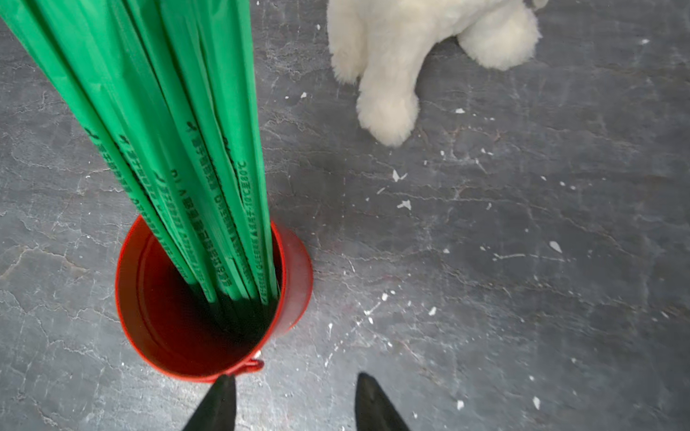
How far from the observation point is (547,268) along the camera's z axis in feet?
0.854

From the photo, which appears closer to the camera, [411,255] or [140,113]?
[140,113]

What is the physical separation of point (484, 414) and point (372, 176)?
0.599ft

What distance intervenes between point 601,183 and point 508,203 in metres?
0.067

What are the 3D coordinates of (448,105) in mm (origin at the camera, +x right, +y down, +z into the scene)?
(86, -89, 285)

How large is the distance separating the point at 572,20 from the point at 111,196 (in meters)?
0.442

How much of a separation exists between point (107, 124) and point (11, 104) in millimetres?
363

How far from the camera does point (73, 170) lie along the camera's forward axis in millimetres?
284

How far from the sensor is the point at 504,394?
9.62 inches

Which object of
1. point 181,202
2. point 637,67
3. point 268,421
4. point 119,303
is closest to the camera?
point 181,202

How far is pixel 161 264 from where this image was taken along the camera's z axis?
0.184 meters

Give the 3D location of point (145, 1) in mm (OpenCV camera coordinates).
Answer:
(-57, -57, 80)

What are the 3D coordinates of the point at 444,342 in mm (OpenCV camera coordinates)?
(72, 89, 251)

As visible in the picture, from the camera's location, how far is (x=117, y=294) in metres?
0.150

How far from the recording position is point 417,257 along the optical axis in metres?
0.263

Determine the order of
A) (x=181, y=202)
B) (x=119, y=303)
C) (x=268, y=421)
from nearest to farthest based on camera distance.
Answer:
(x=181, y=202)
(x=119, y=303)
(x=268, y=421)

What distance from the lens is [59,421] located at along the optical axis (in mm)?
242

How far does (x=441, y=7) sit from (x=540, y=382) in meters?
0.244

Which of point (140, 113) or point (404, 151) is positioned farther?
point (404, 151)

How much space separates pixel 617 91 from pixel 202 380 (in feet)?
1.168

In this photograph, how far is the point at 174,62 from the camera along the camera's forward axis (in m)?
0.095

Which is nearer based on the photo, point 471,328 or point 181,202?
point 181,202

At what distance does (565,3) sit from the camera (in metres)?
0.299
